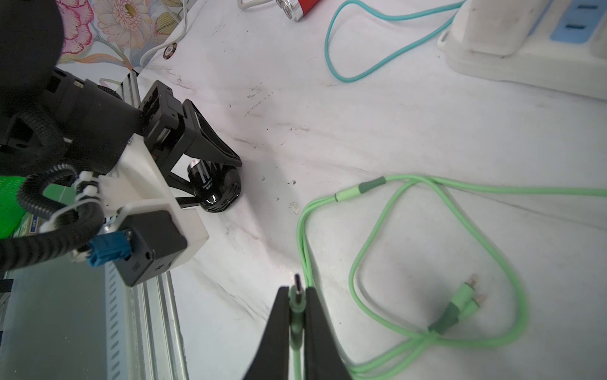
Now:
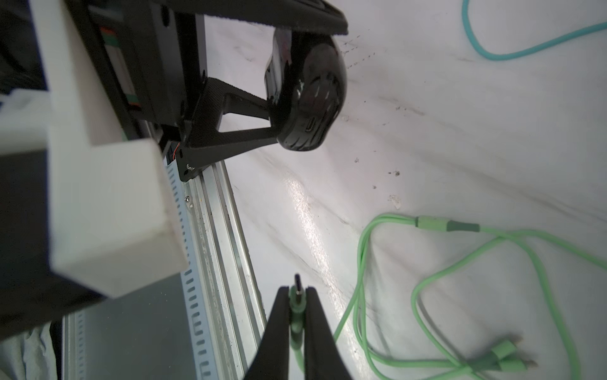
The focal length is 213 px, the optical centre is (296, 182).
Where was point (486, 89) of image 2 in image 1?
[347, 102]
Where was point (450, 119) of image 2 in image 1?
[326, 130]
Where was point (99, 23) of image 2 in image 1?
moved
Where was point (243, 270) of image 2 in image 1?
[168, 315]
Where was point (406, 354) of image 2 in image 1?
hidden
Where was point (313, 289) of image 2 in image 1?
on the gripper
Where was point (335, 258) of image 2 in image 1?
[249, 277]
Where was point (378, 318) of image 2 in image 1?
hidden
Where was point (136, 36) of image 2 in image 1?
moved
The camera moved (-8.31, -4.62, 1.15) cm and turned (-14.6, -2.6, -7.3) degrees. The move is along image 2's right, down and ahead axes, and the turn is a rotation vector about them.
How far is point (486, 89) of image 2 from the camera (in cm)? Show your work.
Same point in image 1: (347, 102)
Lens distortion: small, but non-square pixels can throw off triangulation
Depth by eye ≈ 17.3 cm
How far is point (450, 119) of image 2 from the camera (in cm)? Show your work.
Same point in image 1: (326, 130)
Lens distortion: small
Without the rotation = (326, 130) rotated by (14.6, 2.6, 7.3) degrees = (350, 72)
Disparity in x = 350 − 450 = -100 px
Pixels from centre = 350 − 296 = 54 px
Depth = (focal length × move right − pixels from centre × move ahead) / disparity = (213 × (-8.31) − 54 × 1.15) / (-100) = (-1770.03 − 62.1) / (-100) = -1832.13 / (-100) = 18.3 cm
